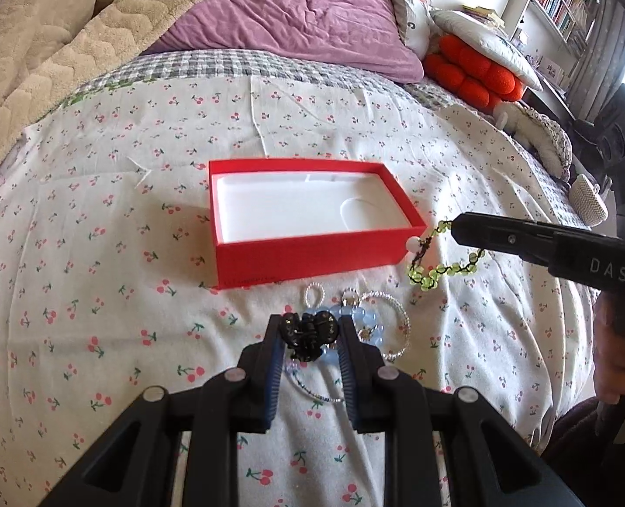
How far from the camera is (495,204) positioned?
400mm

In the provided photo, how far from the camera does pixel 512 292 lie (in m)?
0.28

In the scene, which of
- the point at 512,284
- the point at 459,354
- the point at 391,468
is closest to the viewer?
the point at 391,468

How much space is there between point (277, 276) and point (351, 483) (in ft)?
0.56

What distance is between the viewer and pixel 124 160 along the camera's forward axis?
237mm

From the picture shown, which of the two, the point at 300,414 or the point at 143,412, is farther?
the point at 300,414

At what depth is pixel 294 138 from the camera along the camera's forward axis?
336 mm

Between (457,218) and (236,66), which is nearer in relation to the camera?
(457,218)

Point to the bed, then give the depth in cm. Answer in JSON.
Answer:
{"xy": [102, 244], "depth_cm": 18.4}

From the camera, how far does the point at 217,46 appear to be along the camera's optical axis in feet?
1.46

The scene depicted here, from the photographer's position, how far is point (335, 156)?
0.33 m

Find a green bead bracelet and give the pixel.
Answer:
(443, 261)

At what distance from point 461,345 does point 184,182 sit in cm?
32.2

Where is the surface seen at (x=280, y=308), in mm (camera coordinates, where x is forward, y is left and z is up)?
(207, 25, -43)

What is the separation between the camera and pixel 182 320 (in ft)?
0.55

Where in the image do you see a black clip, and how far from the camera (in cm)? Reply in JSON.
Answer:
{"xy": [308, 337], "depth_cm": 11.3}

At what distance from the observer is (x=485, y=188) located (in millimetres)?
421

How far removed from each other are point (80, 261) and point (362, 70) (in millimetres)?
732

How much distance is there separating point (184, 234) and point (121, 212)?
0.238 ft

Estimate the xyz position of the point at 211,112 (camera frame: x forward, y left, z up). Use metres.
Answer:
(0.331, 0.146, 0.204)
